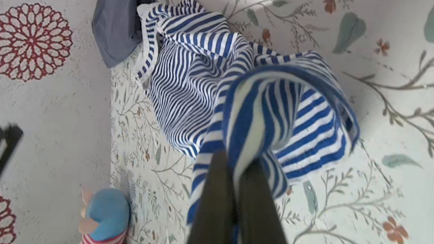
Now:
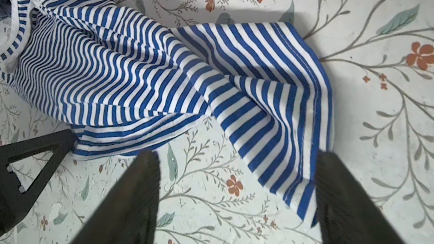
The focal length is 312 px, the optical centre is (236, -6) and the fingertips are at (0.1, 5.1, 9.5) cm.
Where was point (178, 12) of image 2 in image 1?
[293, 19]
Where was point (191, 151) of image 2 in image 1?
[330, 180]
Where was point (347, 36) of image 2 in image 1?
out of view
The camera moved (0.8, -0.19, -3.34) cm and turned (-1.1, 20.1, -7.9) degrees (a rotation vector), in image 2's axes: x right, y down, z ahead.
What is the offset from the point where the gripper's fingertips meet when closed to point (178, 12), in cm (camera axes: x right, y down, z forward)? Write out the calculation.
In image 1: (293, 19)
Lens distortion: small
Without the rotation = (293, 19) rotated by (1.1, -20.1, 7.9) degrees = (179, 13)
Disparity in x = 179 - 178 = 1 px, too small to triangulate
Depth by eye: about 30.6 cm
Right of the camera = (x - centre x) * depth / focal length = (178 - 236) * 30.6 / 312 = -5.7 cm
Down from the camera = (y - centre y) * depth / focal length = (12 - (-6)) * 30.6 / 312 = 1.8 cm
Offset = (right, down, depth) - fingertips = (-5.7, 1.8, 30.6) - (0.1, 5.1, 9.5) = (-5.8, -3.3, 21.1) cm
If I closed now, would that point be between the fingertips? no
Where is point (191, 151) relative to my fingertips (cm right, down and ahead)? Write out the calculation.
In image 1: (330, 180)
Lens distortion: small
Without the rotation = (330, 180) rotated by (1.1, -20.1, 7.9) degrees = (193, 170)
Disparity in y = 170 - 151 = 19 px
Pixels from centre = 170 - (-6) = 176 px
Depth = (focal length * move down - pixels from centre * move ahead) / disparity = (312 * (-0.19) - 176 * (-3.34)) / 19 = (-59.28 - (-587.84)) / 19 = 528.56 / 19 = 27.8 cm
Right of the camera: about -4.0 cm
Down from the camera: about 13.1 cm
Offset = (right, down, depth) - fingertips = (-4.0, 13.1, 27.8) - (0.1, 5.1, 9.5) = (-4.1, 8.0, 18.3) cm
If I closed now, would that point be between the fingertips? no
